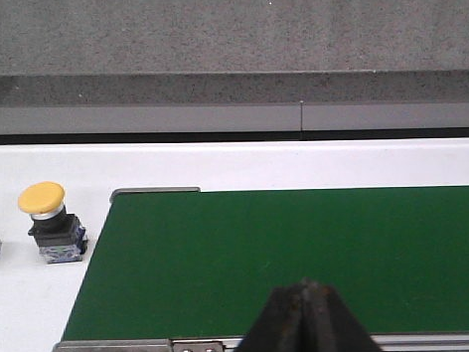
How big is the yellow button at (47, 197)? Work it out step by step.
True size ~ 3.7 cm
Endpoints: (19, 197), (63, 197)
Size in pixels = 63 - 19 = 44 px
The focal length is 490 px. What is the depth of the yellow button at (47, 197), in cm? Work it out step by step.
Depth = focal length * true size / size in pixels = 490 * 3.7 / 44 = 41.2 cm
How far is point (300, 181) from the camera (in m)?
0.55
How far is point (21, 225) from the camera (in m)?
0.51
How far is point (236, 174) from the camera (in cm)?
56.1
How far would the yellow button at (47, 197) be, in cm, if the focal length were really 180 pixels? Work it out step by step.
Depth = focal length * true size / size in pixels = 180 * 3.7 / 44 = 15.1 cm
